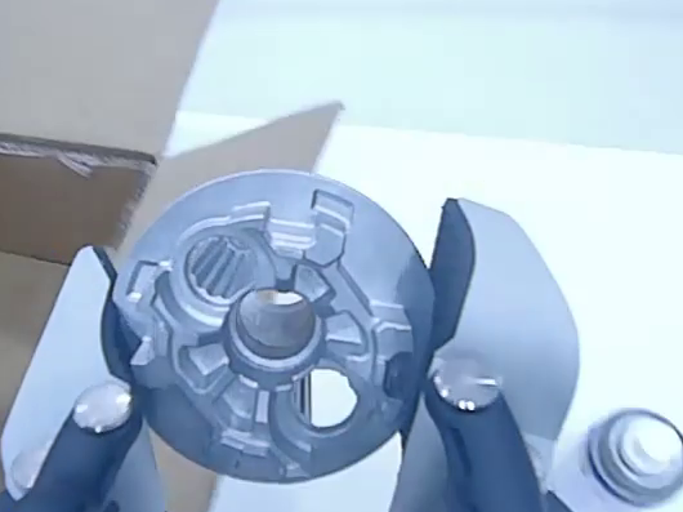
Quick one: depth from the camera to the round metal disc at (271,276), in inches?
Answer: I'd say 4.1 in.
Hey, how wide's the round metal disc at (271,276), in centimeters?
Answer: I'd estimate 5.1 cm.
